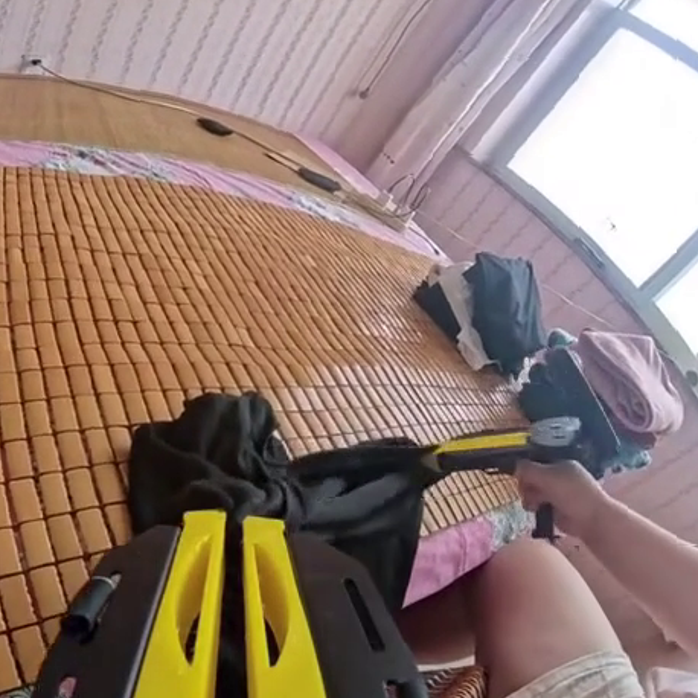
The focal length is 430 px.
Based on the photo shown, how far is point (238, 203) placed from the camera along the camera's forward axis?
1.000 metres

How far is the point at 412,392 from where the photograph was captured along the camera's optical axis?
76.3cm

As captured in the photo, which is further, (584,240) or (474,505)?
(584,240)

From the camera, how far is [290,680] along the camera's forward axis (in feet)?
0.193

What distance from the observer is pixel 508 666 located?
41.1cm

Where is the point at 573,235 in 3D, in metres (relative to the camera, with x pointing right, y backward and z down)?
(1.113, -2.087, -0.627)

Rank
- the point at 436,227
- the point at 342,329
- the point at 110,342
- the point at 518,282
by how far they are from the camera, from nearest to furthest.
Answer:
the point at 110,342, the point at 342,329, the point at 518,282, the point at 436,227

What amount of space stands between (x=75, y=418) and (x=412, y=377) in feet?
1.932

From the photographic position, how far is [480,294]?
3.391 feet

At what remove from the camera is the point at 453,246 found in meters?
2.439

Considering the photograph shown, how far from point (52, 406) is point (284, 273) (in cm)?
54.0

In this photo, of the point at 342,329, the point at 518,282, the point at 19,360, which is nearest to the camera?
the point at 19,360

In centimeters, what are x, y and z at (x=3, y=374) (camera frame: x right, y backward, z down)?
(-32.6, -33.4, -0.2)

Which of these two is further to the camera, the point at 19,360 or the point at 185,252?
the point at 185,252

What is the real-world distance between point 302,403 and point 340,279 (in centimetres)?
44.6

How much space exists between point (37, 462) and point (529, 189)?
254.5 centimetres

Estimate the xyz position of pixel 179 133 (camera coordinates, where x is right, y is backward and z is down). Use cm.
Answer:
(-48.5, -129.7, -73.3)

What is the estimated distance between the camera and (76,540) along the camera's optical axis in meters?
0.264

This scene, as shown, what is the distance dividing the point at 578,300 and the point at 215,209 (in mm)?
1750

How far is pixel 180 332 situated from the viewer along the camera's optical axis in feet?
1.729

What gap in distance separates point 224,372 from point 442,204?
7.321 feet

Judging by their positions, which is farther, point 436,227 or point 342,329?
point 436,227

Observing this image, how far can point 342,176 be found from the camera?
1879mm
